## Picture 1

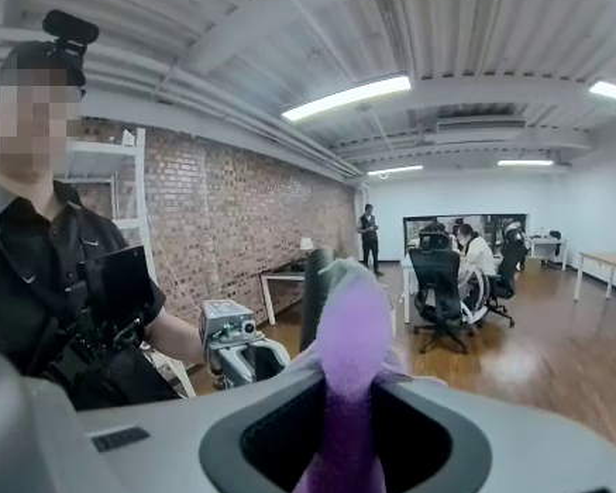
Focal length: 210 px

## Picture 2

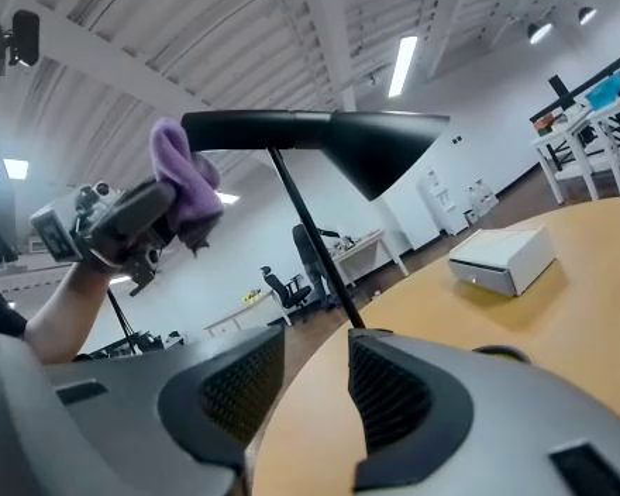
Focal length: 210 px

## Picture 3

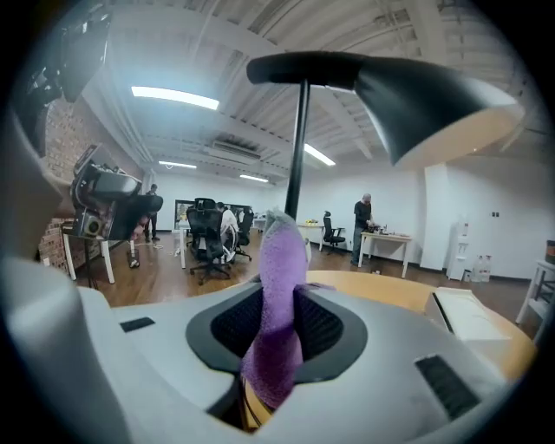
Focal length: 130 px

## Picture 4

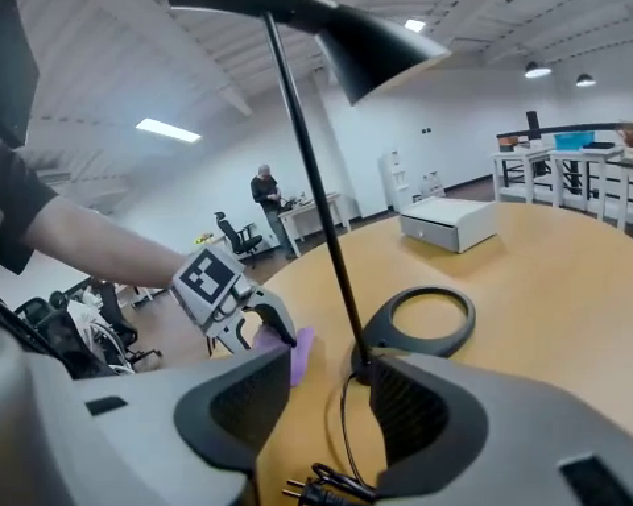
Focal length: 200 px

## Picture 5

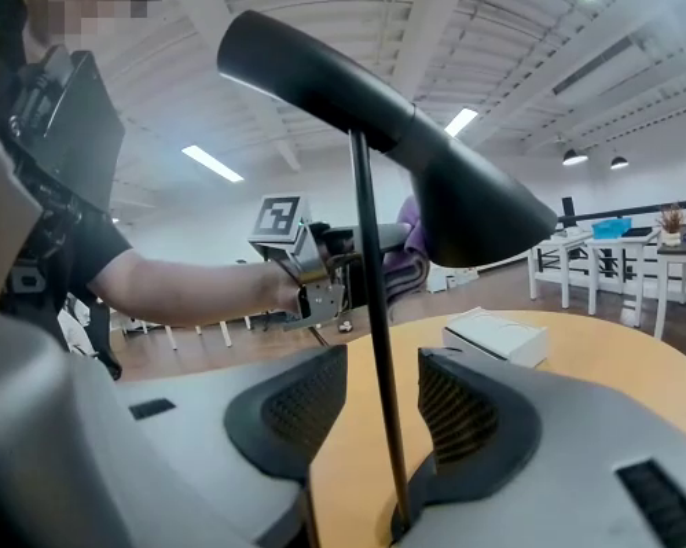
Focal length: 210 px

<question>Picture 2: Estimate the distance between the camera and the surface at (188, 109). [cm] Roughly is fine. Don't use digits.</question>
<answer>one hundred fifty-five centimetres</answer>
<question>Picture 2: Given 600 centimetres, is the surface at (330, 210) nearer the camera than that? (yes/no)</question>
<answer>yes</answer>
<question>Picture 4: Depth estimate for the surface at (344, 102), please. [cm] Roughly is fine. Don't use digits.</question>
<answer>two hundred seventy-seven centimetres</answer>
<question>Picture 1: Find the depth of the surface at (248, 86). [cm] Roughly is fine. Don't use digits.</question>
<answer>two hundred twenty-four centimetres</answer>
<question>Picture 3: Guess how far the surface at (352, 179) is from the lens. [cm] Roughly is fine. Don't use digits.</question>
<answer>three hundred eighteen centimetres</answer>
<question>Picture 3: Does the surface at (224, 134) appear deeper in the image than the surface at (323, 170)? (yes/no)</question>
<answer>no</answer>
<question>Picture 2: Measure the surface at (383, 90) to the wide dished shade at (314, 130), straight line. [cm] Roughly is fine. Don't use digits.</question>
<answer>four hundred three centimetres</answer>
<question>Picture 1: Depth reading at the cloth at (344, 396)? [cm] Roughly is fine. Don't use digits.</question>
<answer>eight centimetres</answer>
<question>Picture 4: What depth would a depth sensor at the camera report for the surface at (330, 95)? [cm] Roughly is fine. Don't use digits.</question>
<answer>two hundred seventy-three centimetres</answer>
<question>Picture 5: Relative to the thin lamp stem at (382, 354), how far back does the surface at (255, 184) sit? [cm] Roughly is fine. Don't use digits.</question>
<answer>three hundred twenty-eight centimetres</answer>
